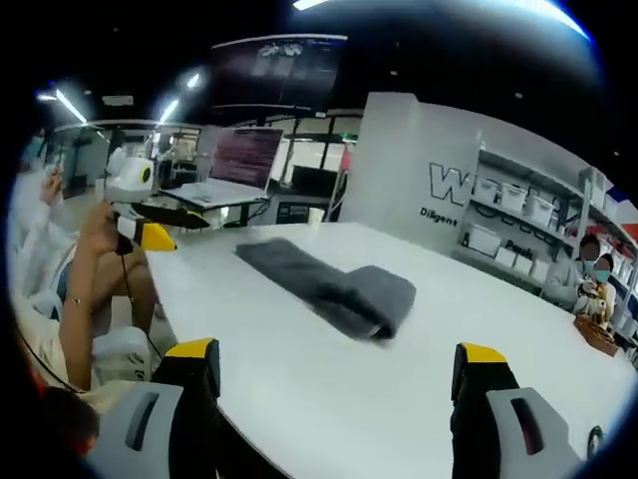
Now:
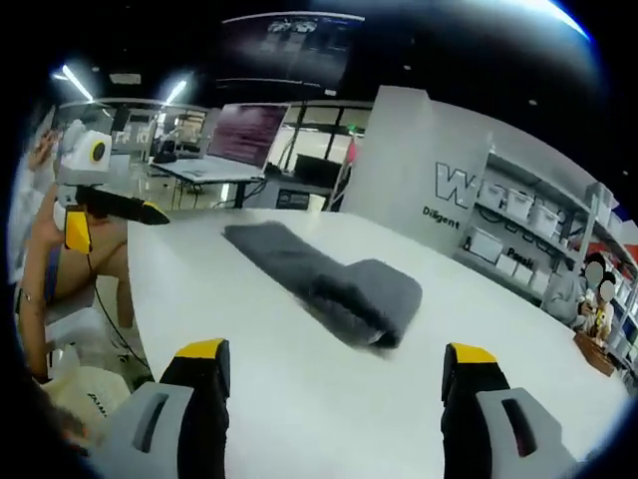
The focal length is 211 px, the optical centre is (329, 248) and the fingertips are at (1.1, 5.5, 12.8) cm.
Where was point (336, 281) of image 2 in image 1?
[339, 287]
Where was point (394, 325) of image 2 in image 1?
[390, 319]
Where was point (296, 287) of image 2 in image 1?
[304, 294]
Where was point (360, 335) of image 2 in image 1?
[361, 330]
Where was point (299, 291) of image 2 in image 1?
[307, 297]
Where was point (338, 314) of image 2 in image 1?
[341, 314]
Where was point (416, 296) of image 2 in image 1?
[410, 295]
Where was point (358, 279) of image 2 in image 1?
[358, 284]
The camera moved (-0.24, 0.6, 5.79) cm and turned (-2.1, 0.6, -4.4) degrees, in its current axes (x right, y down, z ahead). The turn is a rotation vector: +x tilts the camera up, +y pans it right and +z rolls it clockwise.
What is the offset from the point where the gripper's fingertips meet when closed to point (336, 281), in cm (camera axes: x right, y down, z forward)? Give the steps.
In image 1: (339, 287)
Lens distortion: small
Corrected for the turn = (339, 287) rotated by (2.1, -0.6, 4.4) degrees = (334, 280)
Parallax in x = 334 − 336 = -2 px, too small to triangulate
Estimated depth ≈ 28.6 cm
Right of the camera = (x − centre x) × depth / focal length = (336 − 329) × 28.6 / 211 = 0.9 cm
Down from the camera = (y − centre y) × depth / focal length = (281 − 248) × 28.6 / 211 = 4.5 cm
From the fingertips = (right, down, depth) − fingertips = (0.9, 4.5, 28.6) − (1.1, 5.5, 12.8) = (-0.2, -1.0, 15.8) cm
Would the fingertips close on that exact spot? no
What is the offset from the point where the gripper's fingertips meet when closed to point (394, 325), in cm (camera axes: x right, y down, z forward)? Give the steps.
In image 1: (390, 319)
Lens distortion: too large to triangulate
Estimated depth ≈ 24.5 cm
Right of the camera ≈ 8.2 cm
Down from the camera ≈ 9.8 cm
From the fingertips = (right, down, depth) − fingertips = (8.2, 9.8, 24.5) − (1.1, 5.5, 12.8) = (7.1, 4.3, 11.7) cm
Would the fingertips close on that exact spot? no
